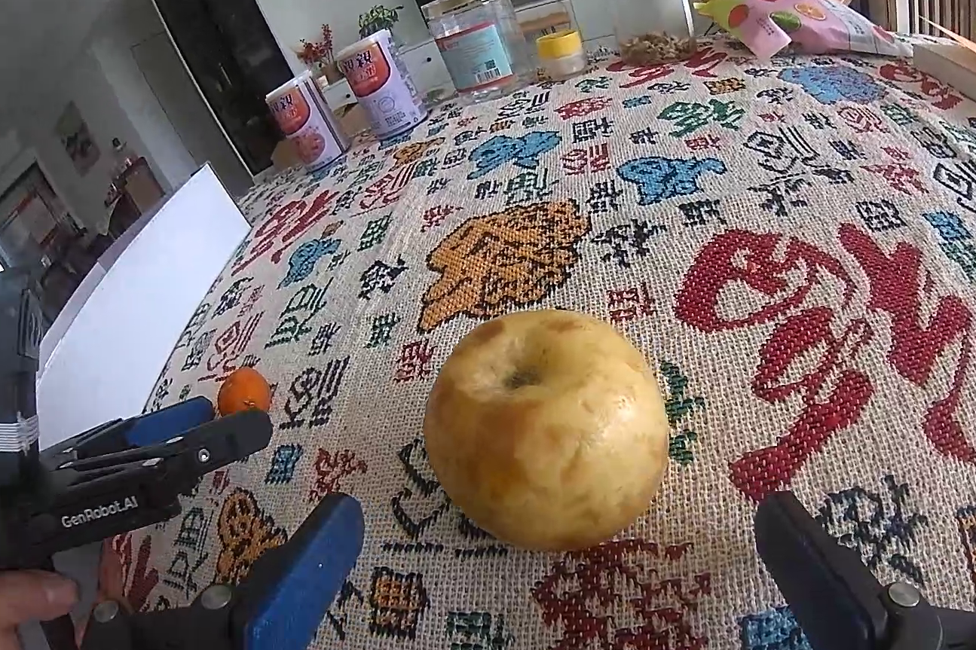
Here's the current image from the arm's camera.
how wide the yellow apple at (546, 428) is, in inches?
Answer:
About 2.3 in, judging by the image.
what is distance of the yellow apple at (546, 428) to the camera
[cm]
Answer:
Roughly 9.3 cm from the viewpoint.
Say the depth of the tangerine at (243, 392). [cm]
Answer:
I'd estimate 19.4 cm.
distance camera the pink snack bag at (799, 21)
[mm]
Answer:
Depth: 293 mm.
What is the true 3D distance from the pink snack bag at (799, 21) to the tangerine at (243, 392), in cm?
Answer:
Around 50.6 cm, point to point.
